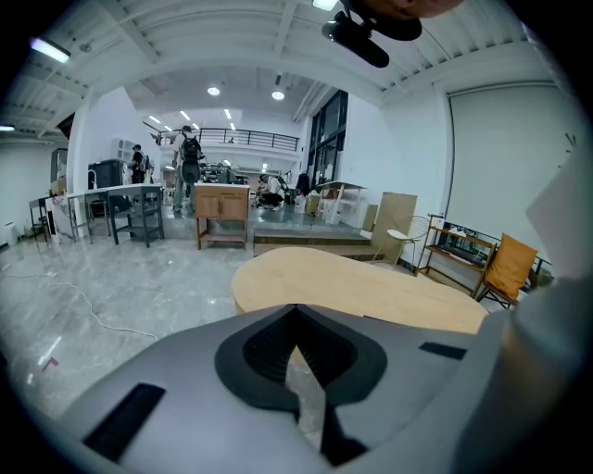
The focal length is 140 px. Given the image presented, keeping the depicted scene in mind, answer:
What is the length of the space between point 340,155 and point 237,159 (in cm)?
443.4

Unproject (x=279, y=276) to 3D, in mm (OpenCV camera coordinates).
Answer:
(-49, 127, 436)

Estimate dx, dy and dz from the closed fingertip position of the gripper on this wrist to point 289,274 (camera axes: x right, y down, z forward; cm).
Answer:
(-2.5, 7.2, 34.2)

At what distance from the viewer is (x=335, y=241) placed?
1.92 metres

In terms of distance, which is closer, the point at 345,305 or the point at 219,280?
the point at 345,305

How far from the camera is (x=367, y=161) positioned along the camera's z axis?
2.38 meters

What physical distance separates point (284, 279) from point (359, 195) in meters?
2.36

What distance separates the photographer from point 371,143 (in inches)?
87.40

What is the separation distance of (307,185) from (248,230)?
4.40 metres

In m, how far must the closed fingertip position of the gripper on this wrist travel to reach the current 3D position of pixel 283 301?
0.25

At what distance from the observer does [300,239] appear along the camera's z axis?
178.3cm

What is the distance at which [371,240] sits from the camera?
7.318ft

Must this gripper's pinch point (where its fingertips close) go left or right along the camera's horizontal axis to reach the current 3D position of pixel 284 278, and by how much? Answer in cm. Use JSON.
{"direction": "left", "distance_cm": 3.9}

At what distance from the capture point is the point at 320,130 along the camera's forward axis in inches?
190.10

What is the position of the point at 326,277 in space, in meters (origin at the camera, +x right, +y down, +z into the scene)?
(0.108, 0.139, 0.460)

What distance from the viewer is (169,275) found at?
0.94 meters

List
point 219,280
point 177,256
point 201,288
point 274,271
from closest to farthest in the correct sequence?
point 274,271 < point 201,288 < point 219,280 < point 177,256

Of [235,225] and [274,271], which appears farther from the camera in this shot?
[235,225]

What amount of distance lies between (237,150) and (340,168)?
14.286ft

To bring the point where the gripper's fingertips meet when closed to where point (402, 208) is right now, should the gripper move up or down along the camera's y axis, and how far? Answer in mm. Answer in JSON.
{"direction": "up", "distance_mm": 453}

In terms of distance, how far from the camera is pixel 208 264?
4.066 feet

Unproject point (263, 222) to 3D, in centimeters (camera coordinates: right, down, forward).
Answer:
(-44.6, -19.8, 198.0)

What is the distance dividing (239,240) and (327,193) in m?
2.45

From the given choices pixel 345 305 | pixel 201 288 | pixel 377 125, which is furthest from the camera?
pixel 377 125

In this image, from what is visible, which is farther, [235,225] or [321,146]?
[321,146]

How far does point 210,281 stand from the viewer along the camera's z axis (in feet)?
3.28

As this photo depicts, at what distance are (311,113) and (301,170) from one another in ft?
8.66
